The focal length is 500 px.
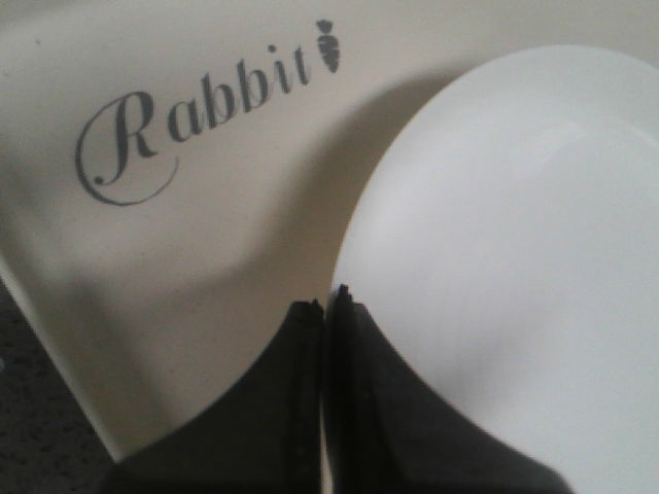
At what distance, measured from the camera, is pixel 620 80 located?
0.584 feet

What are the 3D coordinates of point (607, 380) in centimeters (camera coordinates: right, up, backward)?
(10.2, -5.8, -18.9)

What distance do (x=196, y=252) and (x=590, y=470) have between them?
6.21 inches

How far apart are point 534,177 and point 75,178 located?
15.2cm

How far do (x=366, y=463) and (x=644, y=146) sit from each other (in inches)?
7.03

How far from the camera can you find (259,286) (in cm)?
16.0

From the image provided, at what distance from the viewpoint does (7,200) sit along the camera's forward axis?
5.66 inches

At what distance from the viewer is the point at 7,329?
14.0 cm

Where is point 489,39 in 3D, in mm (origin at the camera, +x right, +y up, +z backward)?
(66, 76, -209)

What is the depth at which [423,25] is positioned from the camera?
200 mm

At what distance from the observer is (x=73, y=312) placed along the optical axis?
0.468 feet

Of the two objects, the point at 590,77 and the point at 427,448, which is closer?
the point at 427,448

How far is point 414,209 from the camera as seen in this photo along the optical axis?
16.5cm

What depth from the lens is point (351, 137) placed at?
18.1 centimetres

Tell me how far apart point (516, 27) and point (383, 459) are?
201mm

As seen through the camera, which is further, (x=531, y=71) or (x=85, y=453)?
(x=531, y=71)

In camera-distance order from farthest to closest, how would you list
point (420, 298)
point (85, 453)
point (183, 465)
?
point (420, 298) → point (85, 453) → point (183, 465)

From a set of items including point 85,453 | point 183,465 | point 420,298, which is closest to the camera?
point 183,465

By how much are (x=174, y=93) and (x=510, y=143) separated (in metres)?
0.114

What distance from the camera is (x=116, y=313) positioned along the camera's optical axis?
14.7 centimetres

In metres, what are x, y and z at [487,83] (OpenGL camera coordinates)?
(0.052, 0.046, -0.166)

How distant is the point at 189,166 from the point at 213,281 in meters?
0.038
